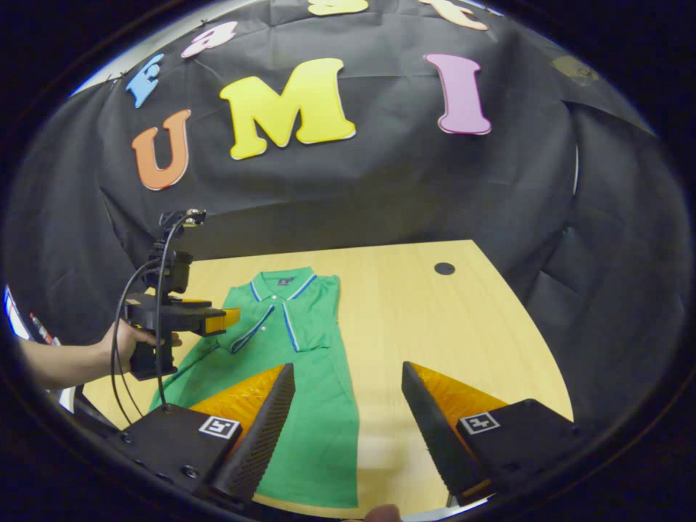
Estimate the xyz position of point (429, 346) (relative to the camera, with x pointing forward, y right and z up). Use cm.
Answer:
(35.9, 14.1, -16.5)

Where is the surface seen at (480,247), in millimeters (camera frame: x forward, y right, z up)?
(643, 413, 50)

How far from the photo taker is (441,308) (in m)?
0.43

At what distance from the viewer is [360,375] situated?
1.075ft

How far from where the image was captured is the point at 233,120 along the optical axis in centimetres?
47.3

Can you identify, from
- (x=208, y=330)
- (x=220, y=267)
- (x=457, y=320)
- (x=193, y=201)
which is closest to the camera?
(x=208, y=330)

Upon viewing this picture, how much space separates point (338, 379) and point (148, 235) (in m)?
0.93

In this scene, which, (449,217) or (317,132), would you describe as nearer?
(317,132)

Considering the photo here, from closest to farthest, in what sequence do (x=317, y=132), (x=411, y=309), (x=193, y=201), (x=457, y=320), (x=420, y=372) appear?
1. (x=420, y=372)
2. (x=457, y=320)
3. (x=411, y=309)
4. (x=317, y=132)
5. (x=193, y=201)

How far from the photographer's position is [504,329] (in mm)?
348

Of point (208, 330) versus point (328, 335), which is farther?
point (328, 335)

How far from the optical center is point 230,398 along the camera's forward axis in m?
0.09

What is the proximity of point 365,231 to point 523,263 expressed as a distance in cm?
57.0

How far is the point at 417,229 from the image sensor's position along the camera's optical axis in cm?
64.6

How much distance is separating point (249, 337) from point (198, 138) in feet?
2.14

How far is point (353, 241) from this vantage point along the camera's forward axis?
0.68 m

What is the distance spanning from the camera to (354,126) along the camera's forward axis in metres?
0.48

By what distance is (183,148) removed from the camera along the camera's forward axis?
1.660 feet

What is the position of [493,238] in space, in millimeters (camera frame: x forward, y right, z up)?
(617, 449, 80)

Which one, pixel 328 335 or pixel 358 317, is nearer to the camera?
pixel 328 335

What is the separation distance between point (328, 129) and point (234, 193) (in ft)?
1.11

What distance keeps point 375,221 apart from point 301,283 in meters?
0.28

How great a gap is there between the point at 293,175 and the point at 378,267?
35.4cm
